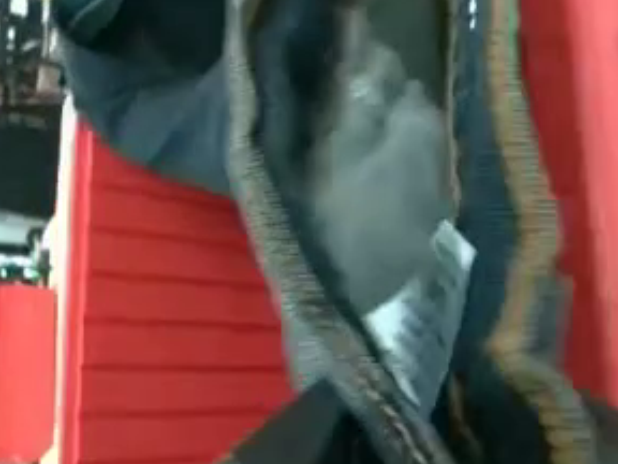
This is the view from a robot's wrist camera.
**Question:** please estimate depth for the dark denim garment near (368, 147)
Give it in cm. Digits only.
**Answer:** 11.5

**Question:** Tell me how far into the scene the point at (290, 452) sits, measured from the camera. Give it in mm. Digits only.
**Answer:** 75

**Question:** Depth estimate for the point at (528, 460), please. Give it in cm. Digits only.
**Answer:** 8.3

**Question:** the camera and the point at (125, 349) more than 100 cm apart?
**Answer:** no

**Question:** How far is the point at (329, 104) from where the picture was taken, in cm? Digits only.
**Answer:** 12.1

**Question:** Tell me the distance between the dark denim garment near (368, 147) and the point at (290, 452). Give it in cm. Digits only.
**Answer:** 5.6

